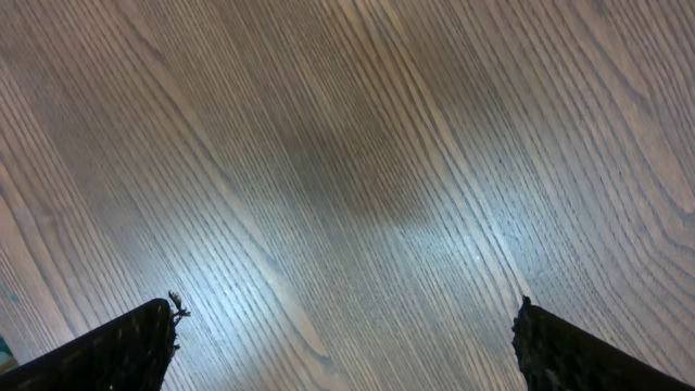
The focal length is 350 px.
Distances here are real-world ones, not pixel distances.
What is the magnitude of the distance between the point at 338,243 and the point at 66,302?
0.248 metres

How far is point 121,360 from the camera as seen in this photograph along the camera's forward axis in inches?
2.92

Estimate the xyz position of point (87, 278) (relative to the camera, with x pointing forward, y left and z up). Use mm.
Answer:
(300, 225, -71)

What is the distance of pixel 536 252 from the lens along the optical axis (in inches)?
10.07

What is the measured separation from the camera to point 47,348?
12.34 inches

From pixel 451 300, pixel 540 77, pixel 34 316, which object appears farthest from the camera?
pixel 34 316

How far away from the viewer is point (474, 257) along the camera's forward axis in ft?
0.857

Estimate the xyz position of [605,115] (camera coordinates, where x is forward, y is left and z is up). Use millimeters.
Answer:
(240, -176, 56)

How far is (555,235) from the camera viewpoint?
253 mm

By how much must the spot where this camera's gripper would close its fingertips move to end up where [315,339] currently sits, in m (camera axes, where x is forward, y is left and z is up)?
(0.188, 0.026, -0.081)

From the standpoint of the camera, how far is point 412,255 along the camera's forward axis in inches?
10.48

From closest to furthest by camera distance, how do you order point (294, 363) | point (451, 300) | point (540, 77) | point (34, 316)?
1. point (540, 77)
2. point (451, 300)
3. point (294, 363)
4. point (34, 316)

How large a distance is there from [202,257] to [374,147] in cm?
16.4

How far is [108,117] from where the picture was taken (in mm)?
280

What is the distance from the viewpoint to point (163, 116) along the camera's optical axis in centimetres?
27.5

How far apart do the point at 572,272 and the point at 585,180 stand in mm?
67

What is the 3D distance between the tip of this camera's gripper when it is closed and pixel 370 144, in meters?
0.180

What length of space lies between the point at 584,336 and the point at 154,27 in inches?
12.57

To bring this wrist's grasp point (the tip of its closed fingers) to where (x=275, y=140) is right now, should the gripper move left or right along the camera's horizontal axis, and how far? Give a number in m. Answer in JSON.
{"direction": "left", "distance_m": 0.055}

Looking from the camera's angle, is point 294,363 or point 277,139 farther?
point 294,363

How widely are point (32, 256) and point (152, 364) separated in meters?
0.315

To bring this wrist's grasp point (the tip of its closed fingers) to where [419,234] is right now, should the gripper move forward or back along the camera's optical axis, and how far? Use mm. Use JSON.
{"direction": "forward", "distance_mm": 168}

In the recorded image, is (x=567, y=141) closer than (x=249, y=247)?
Yes

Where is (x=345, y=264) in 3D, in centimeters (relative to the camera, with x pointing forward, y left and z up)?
(27.3, 0.3, -5.3)

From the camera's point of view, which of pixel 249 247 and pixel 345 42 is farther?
pixel 249 247

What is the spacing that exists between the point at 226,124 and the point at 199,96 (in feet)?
0.099

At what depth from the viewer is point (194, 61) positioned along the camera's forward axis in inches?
10.51
